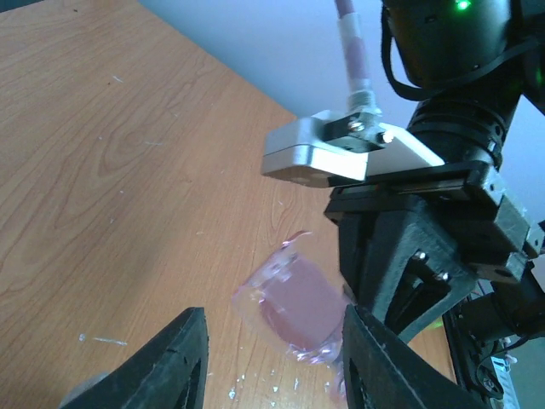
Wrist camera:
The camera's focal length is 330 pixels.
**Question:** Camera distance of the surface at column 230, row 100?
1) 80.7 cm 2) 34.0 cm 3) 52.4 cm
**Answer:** 3)

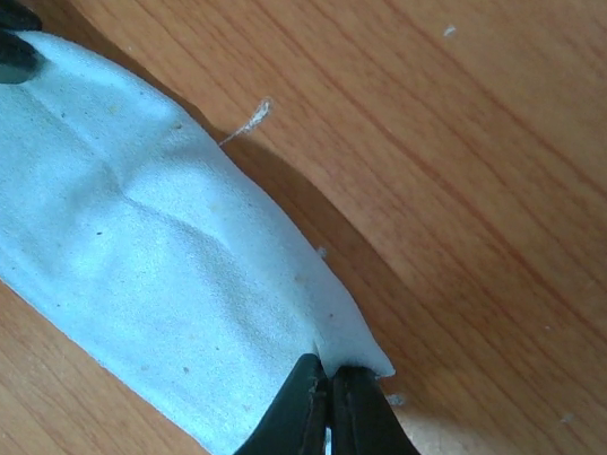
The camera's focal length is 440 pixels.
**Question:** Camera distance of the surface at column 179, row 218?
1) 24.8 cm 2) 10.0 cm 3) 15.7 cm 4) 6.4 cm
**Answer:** 2)

